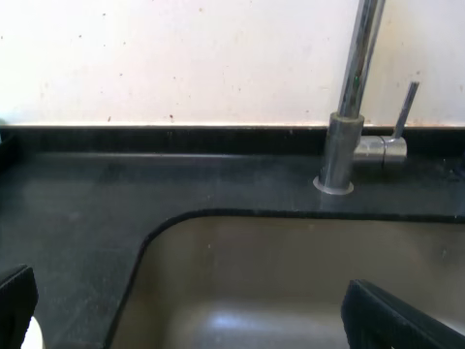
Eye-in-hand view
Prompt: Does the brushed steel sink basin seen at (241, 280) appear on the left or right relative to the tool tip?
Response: Right, no doubt.

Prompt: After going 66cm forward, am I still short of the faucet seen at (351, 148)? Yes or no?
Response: No.

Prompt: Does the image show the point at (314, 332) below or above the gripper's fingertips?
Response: In the image, the point at (314, 332) is below the gripper's fingertips.

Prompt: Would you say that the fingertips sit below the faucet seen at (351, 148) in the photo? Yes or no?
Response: Yes.

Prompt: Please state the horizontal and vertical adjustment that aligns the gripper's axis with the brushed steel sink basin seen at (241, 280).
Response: Shift 6.2cm right and 23.1cm down.

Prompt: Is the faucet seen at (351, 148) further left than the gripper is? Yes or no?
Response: No.

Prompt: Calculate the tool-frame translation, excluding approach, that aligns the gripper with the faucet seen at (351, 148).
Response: Move the gripper 18.2cm right and 6.8cm down.

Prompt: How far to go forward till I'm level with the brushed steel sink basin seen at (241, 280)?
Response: Looks like 22.5cm.

